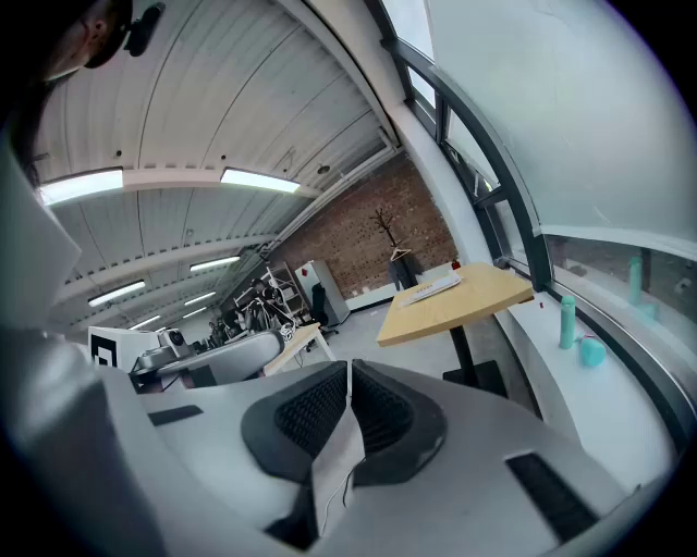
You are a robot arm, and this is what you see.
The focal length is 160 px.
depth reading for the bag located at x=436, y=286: 2.6 feet
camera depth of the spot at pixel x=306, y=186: 9.9 feet
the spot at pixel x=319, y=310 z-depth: 10.2 feet
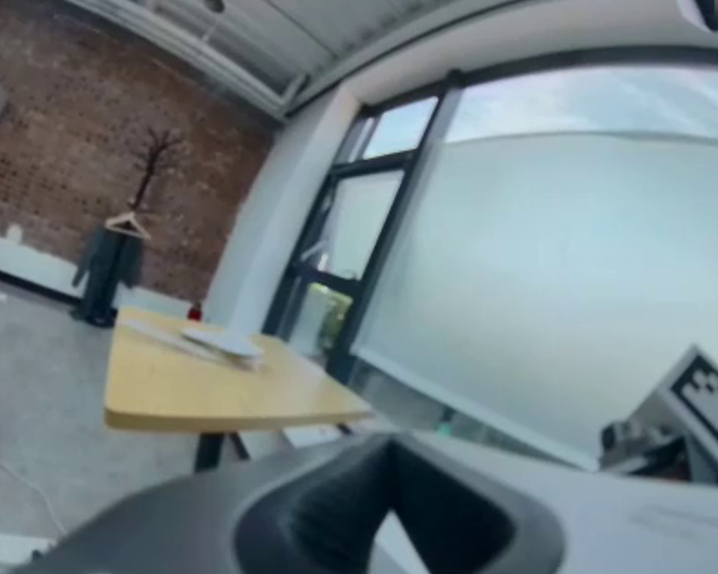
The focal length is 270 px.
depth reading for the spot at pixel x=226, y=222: 9.2 feet
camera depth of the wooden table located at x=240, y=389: 1.9 feet
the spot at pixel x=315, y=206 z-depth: 7.0 feet
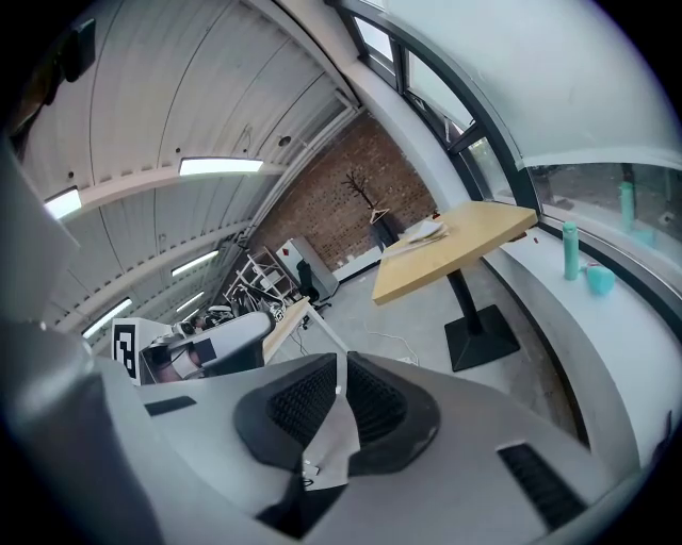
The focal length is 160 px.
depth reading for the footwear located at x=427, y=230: 2.2 feet
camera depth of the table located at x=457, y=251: 1.4 feet
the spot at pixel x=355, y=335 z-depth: 5.8 feet
